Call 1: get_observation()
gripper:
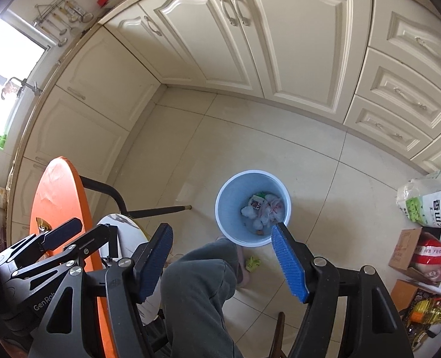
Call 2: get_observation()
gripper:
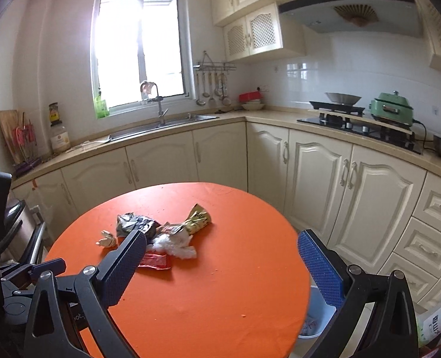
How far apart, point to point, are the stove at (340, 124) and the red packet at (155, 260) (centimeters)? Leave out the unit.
103.7
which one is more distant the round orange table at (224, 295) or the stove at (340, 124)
stove
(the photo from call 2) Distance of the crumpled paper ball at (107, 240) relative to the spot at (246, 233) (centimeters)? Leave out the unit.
26.9
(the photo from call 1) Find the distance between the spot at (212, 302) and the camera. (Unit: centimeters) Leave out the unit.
35.8
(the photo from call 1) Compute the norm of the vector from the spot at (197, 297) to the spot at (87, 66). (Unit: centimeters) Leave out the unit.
112.9
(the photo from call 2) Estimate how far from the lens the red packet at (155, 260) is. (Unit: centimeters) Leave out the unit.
26.3
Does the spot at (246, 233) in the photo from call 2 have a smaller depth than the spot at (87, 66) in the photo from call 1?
yes
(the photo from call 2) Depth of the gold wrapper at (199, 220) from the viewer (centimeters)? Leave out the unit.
34.1
